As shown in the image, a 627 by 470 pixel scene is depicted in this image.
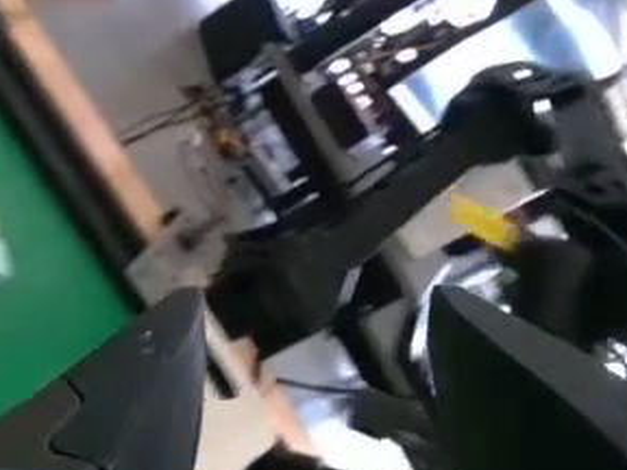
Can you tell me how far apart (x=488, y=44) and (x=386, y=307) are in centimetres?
42.7

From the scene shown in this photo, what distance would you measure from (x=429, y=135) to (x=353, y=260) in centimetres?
13.6

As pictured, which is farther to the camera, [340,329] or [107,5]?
[107,5]

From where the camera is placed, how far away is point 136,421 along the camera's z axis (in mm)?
67

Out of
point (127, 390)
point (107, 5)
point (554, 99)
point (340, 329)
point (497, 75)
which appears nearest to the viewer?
point (127, 390)

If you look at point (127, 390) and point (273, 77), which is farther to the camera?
point (273, 77)

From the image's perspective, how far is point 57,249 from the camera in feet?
1.812

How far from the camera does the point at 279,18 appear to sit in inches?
148.03

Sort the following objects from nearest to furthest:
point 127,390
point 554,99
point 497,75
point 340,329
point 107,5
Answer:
point 127,390 < point 554,99 < point 497,75 < point 340,329 < point 107,5

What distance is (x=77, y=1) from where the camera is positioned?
295.5 cm

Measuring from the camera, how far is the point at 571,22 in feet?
3.682

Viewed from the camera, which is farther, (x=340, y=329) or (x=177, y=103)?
(x=177, y=103)

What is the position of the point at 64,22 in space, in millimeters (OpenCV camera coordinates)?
(-1016, -864, 2753)

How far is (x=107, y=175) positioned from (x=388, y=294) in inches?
21.94

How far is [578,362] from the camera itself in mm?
81

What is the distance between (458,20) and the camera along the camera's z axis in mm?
1092

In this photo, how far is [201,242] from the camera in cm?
70.7

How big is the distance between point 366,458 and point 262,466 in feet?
0.552

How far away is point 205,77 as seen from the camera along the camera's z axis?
3939 millimetres

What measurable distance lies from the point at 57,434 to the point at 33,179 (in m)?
0.550

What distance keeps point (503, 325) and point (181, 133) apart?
10.837ft

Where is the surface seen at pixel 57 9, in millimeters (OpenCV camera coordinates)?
(-1042, -917, 2746)

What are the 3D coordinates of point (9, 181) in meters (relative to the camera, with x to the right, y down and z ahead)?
(-0.240, -0.042, 0.536)
